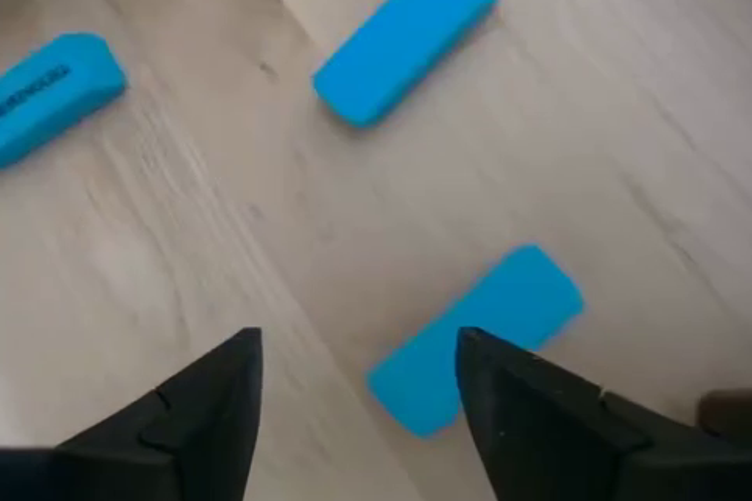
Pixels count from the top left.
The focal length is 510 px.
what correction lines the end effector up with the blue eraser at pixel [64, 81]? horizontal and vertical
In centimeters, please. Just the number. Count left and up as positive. [8.7, 5.3]
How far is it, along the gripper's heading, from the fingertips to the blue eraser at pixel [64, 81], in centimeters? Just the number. 7.1
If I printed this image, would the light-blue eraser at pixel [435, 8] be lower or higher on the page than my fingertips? higher
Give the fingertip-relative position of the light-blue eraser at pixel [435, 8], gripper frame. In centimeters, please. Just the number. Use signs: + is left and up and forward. [-2.4, 7.3, 6.4]
